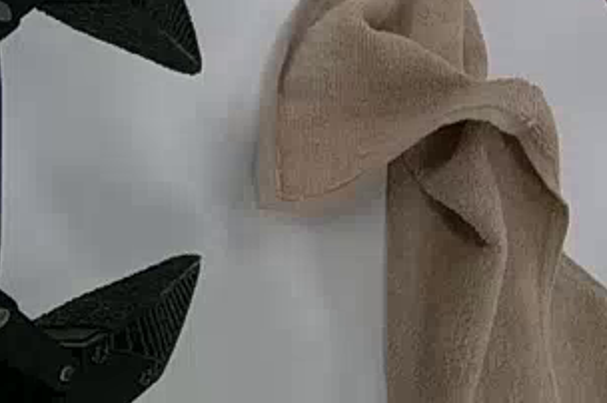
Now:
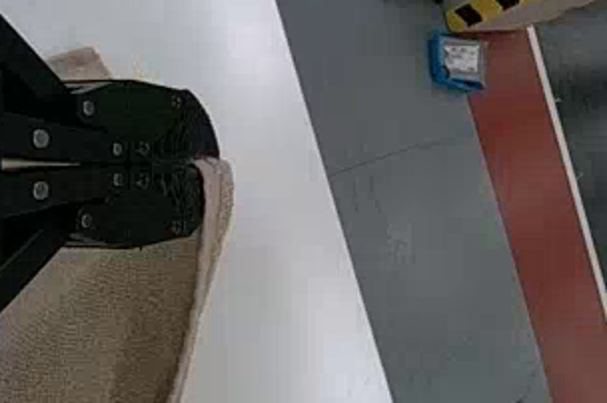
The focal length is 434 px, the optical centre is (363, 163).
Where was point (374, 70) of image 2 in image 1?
hidden
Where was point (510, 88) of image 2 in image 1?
out of view
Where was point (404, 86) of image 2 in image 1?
hidden
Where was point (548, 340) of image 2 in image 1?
out of view
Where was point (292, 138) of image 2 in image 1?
out of view
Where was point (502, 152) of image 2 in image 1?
out of view
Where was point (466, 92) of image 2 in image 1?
hidden
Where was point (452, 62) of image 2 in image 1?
out of view
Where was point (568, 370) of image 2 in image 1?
out of view
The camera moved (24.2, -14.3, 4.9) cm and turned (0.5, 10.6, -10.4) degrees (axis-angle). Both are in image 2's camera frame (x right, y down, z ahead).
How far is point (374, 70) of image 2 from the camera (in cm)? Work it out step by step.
Match in image 1: hidden, so can't triangulate
Estimated depth ≈ 172.3 cm
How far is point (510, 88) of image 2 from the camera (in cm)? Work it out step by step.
Match in image 1: out of view, so can't triangulate
Estimated depth ≈ 241.9 cm
